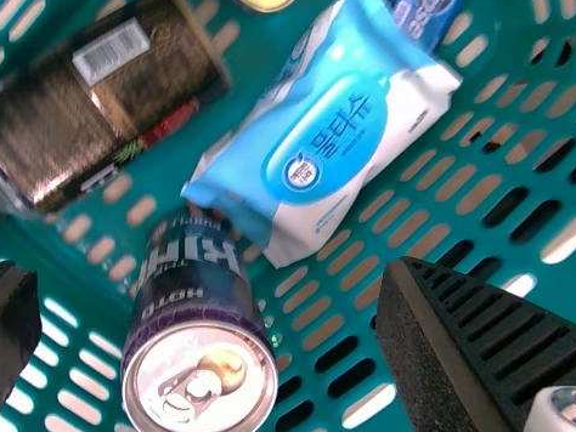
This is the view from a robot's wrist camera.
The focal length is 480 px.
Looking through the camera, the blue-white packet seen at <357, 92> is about 9.3 in away.
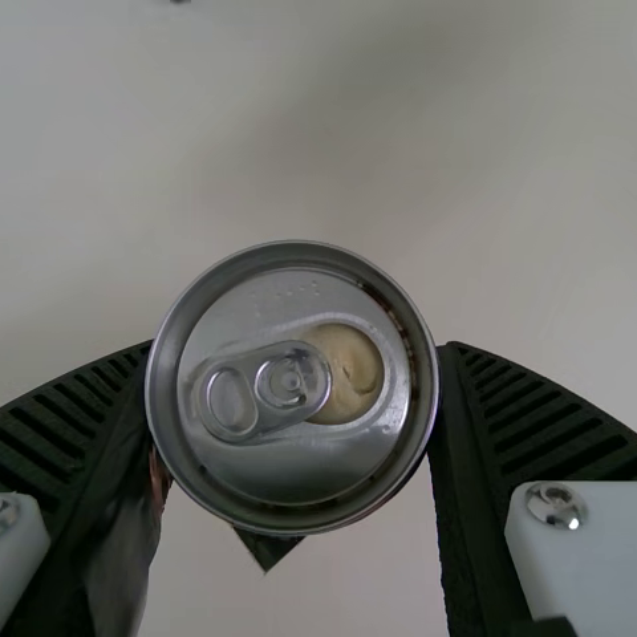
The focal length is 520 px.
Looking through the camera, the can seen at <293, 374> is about 3.8 in away.
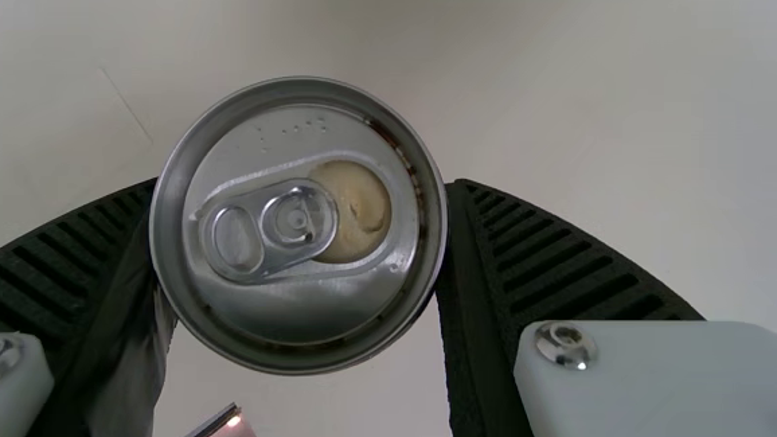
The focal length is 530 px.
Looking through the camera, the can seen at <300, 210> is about 3.8 in away.
